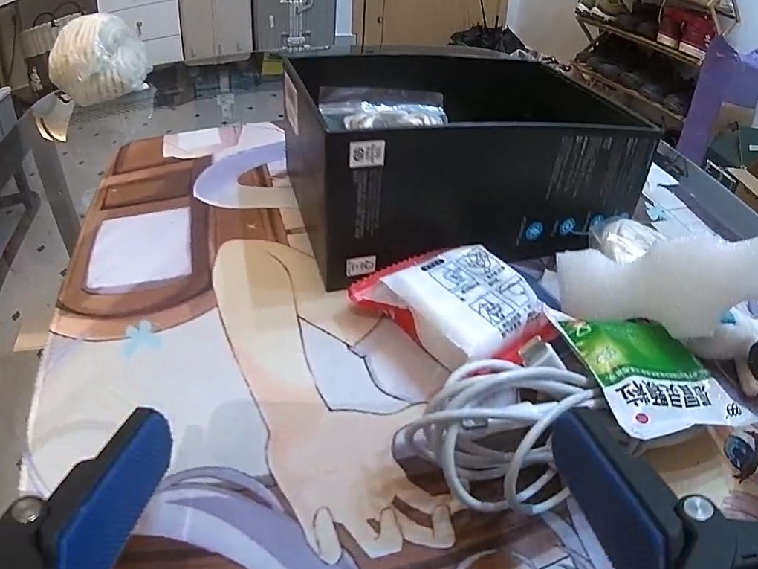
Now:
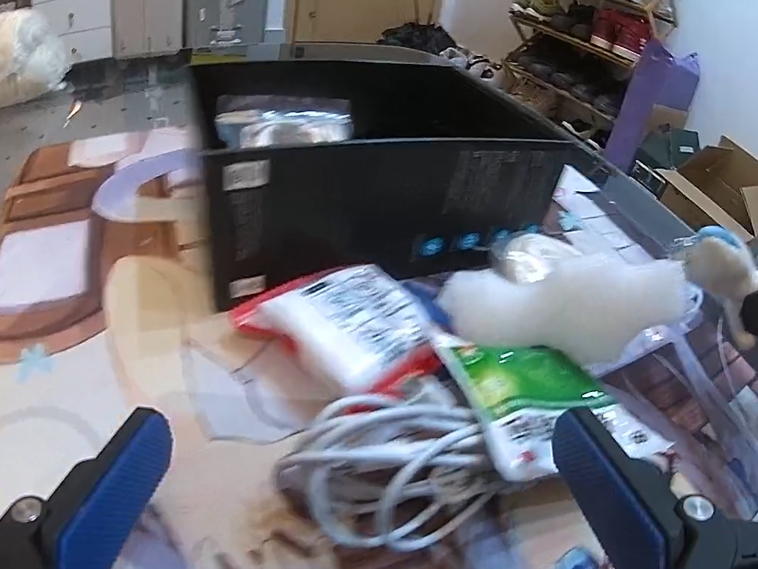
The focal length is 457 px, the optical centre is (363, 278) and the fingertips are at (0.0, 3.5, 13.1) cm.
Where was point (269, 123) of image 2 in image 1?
[370, 113]
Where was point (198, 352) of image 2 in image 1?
[313, 327]
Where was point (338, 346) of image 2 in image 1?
[459, 317]
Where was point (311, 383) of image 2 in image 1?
[427, 357]
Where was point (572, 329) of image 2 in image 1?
[670, 304]
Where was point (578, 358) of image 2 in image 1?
[676, 332]
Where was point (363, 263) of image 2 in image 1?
[471, 244]
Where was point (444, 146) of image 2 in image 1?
[546, 131]
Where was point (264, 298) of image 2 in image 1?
[380, 275]
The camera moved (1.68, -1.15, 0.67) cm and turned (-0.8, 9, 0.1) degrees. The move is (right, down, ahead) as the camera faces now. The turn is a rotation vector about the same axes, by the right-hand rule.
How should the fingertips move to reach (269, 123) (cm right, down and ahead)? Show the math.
Match in image 1: (370, 113)
Lens distortion: too large to triangulate
Depth by eye ≈ 24.0 cm
Right of the camera ≈ -5.2 cm
Down from the camera ≈ -8.6 cm
Offset = (right, down, depth) − fingertips = (-5.2, -8.6, 24.0) − (0.0, 3.5, 13.1) = (-5.2, -12.1, 10.9) cm
Between the fingers? no
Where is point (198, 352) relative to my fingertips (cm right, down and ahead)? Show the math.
Match in image 1: (313, 327)
Lens distortion: too large to triangulate
Depth by eye ≈ 17.1 cm
Right of the camera ≈ -6.5 cm
Down from the camera ≈ 2.9 cm
Offset = (right, down, depth) − fingertips = (-6.5, 2.9, 17.1) − (0.0, 3.5, 13.1) = (-6.5, -0.6, 4.0) cm
Between the fingers? no
